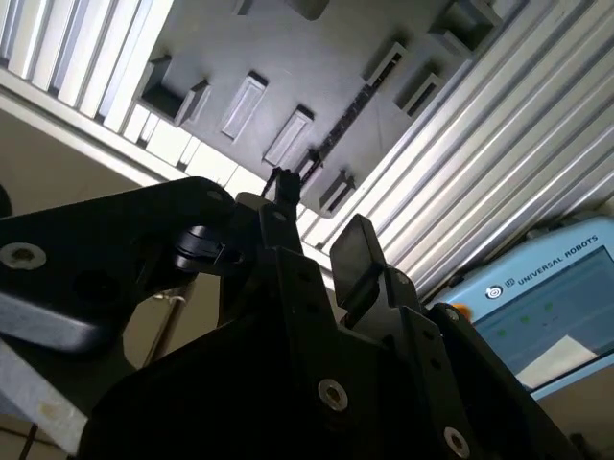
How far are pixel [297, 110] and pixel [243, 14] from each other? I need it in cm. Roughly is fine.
8
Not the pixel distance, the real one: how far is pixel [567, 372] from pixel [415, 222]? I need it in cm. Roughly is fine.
28
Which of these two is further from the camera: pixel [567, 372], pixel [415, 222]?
pixel [567, 372]
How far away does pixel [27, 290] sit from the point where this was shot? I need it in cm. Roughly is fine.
6
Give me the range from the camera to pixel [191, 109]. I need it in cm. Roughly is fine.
30
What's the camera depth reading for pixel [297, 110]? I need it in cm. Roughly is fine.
31
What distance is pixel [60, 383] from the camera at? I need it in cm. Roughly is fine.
6
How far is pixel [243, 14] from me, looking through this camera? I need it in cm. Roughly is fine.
28
